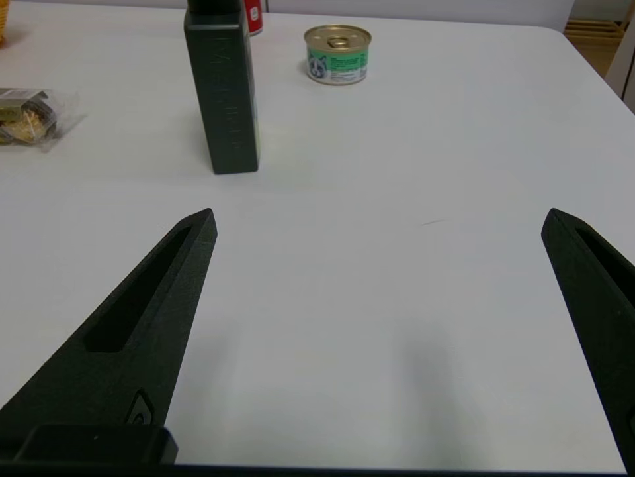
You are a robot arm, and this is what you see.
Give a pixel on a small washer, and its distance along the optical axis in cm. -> Not in the image.
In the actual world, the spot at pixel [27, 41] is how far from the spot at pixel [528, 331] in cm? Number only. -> 61.1
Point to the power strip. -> No power strip in this image.
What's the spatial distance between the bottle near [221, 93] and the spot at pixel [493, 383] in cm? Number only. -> 23.2
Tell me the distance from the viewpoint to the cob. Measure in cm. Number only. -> No cob visible.
